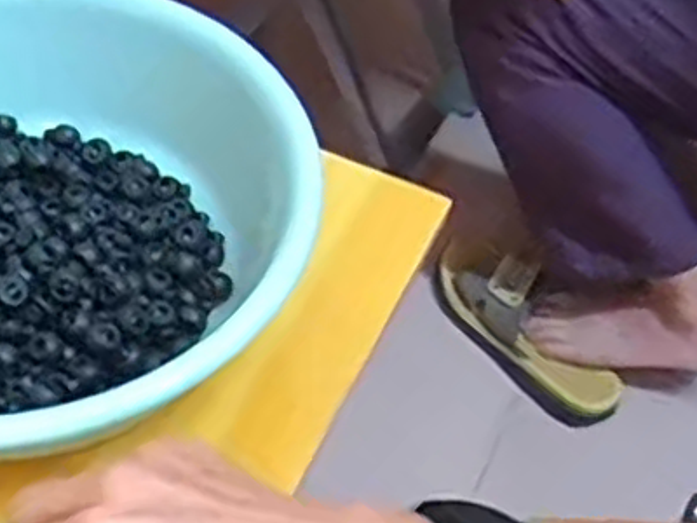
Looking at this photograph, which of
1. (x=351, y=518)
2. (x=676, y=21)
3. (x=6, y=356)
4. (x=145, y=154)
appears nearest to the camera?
(x=351, y=518)

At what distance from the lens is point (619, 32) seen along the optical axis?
0.916 m

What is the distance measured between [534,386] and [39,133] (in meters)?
0.695

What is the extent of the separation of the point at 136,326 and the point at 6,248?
8.9 cm

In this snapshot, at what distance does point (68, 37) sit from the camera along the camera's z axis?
1.856ft

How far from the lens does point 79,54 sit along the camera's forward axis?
57.2 centimetres

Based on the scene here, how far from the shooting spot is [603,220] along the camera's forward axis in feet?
3.373

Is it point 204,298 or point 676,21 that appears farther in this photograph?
point 676,21

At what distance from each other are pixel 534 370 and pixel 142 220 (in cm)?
67.8

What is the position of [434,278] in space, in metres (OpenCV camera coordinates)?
(0.094, 0.019, 1.189)

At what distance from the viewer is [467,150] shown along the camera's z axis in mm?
1400

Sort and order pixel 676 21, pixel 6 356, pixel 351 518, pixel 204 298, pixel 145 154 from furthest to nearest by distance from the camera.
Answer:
pixel 676 21 > pixel 145 154 > pixel 204 298 > pixel 6 356 > pixel 351 518

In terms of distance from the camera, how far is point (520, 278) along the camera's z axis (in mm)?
1156

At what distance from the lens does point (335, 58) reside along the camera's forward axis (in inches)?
44.44

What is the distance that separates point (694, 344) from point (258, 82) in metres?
0.713

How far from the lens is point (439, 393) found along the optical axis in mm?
1096

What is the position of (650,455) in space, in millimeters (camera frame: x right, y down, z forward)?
(316, 207, 1147)

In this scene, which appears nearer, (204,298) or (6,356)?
(6,356)

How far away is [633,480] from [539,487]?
0.116 meters

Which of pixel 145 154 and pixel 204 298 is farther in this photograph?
pixel 145 154

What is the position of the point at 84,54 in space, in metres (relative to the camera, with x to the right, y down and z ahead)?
(-0.151, -0.118, 0.572)

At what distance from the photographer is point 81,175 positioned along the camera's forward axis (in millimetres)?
576

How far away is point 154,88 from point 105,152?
54 mm
